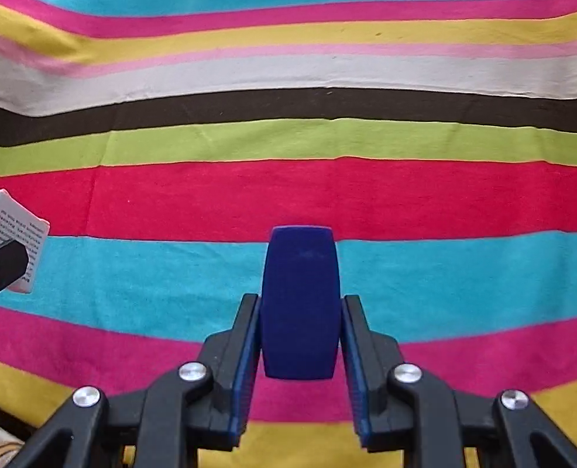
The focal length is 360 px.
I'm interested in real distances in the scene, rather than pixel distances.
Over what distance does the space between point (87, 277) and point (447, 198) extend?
0.249 meters

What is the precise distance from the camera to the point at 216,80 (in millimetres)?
312

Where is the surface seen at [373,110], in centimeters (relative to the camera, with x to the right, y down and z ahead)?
(6.9, -10.0, 27.4)

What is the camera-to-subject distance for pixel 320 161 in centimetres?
25.0

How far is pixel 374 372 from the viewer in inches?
3.05

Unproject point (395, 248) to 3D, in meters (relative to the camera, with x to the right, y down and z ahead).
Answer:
(0.064, 0.009, 0.211)

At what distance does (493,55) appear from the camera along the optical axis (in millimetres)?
302

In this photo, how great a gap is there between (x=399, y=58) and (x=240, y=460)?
13.90 inches

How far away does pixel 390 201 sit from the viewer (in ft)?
0.749

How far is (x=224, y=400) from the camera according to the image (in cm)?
7.2

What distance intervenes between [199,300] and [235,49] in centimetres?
26.6

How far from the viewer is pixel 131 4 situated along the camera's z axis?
0.380m

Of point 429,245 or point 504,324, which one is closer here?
point 504,324

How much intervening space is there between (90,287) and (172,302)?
0.063 m

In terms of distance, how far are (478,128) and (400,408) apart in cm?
26.1

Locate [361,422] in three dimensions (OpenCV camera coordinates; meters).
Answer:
(0.015, 0.041, 0.069)

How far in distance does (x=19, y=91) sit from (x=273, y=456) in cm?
43.9

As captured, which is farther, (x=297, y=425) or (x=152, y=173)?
(x=152, y=173)

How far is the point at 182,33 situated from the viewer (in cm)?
36.8

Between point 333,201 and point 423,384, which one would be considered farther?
point 333,201

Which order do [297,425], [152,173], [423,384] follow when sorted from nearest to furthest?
[423,384]
[297,425]
[152,173]

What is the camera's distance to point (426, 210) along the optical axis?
223 mm

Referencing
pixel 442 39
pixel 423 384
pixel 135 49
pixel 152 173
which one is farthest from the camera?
pixel 135 49
